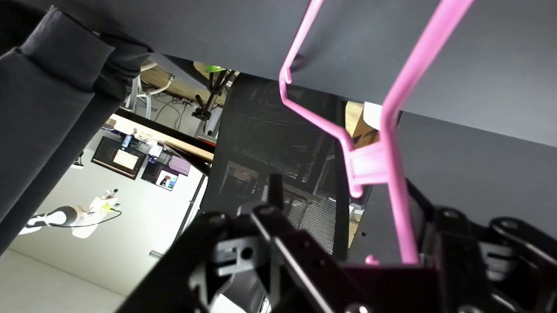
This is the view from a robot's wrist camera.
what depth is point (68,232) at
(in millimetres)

4262 mm.

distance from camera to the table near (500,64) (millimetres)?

208 mm.

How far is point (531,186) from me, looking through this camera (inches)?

20 in.

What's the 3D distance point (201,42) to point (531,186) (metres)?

0.53 m.

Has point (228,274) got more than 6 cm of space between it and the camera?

Yes.

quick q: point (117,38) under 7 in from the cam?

No.

